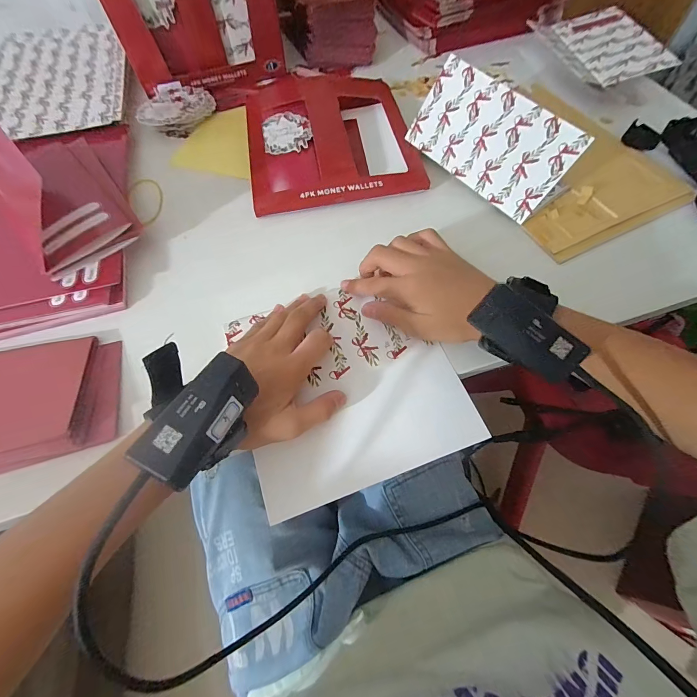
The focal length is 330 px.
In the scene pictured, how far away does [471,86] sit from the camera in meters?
0.34

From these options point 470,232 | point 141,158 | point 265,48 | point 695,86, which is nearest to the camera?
point 470,232

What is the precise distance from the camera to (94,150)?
375 millimetres

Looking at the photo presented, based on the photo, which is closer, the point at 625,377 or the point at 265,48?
the point at 625,377

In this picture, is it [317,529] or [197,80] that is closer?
[317,529]

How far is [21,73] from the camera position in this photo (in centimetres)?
45.8

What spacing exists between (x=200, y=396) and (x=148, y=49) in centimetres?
49.8

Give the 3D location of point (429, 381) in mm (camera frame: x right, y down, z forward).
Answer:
(66, 26, 269)

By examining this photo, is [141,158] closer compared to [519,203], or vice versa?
[519,203]

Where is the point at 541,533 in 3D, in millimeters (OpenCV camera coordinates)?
(419, 401, 718)

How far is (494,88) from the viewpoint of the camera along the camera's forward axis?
1.082 ft

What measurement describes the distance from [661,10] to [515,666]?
1.48m

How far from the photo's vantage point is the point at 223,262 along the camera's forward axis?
353 mm

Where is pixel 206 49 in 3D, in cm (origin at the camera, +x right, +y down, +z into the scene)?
(-18.7, -39.5, 43.8)

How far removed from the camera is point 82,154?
0.37m

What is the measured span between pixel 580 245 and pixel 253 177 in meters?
0.35

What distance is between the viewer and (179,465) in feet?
0.53

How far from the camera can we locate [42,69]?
46.5 centimetres

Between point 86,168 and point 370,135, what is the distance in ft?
1.06

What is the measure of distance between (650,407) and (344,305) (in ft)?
0.78

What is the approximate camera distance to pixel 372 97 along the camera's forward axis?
428 millimetres

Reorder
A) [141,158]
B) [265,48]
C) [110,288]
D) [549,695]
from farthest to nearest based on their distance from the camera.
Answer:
[265,48]
[141,158]
[110,288]
[549,695]

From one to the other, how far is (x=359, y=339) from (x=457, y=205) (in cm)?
19.5
